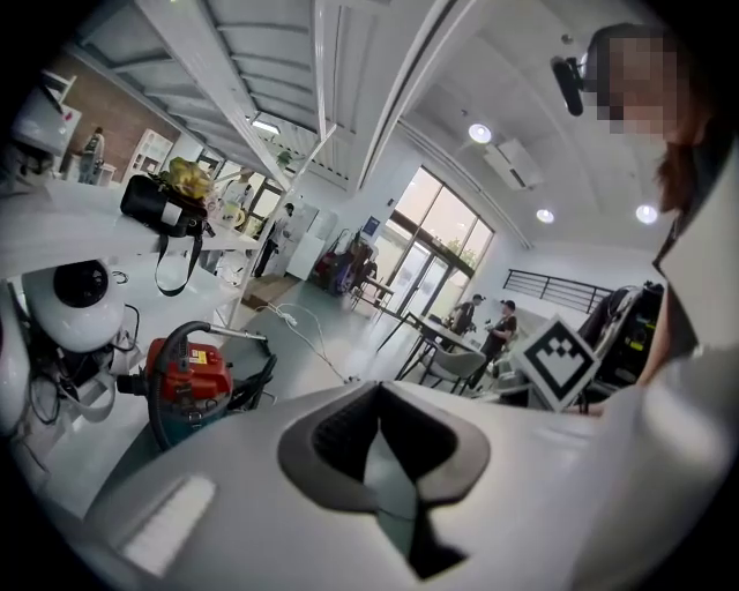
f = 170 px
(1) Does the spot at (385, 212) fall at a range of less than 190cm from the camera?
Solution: no
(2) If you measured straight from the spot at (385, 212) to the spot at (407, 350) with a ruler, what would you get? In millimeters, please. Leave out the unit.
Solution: 3525
